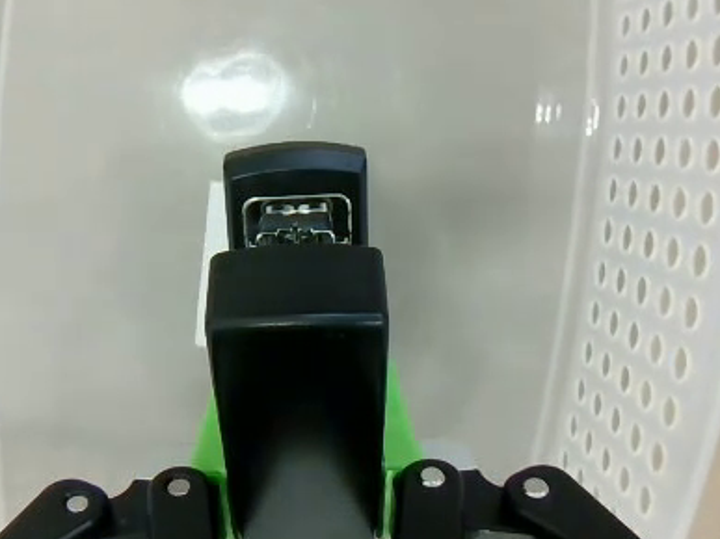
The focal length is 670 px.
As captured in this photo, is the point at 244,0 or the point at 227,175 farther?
the point at 244,0

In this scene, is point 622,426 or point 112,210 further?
point 112,210

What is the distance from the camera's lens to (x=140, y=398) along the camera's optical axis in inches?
7.99

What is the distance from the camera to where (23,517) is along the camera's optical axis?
3.63 inches

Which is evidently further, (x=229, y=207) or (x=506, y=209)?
(x=506, y=209)

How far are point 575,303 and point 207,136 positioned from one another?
120 mm

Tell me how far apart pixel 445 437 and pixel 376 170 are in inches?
3.39

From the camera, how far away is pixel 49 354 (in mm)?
200

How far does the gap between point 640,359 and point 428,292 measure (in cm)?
6.6

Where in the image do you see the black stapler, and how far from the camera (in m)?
(293,352), 0.090 m

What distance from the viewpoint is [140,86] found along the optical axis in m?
0.186

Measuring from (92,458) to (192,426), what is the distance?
0.038 m

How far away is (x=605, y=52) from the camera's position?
0.183m

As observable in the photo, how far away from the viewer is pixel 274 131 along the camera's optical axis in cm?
19.0

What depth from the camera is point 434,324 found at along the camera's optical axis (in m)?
0.201

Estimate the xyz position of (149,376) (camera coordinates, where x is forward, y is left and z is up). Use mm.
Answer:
(202, 65, -34)

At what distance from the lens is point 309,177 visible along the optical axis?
5.34 inches

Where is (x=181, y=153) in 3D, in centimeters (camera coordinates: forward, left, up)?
(19.0, 5.2, 3.4)
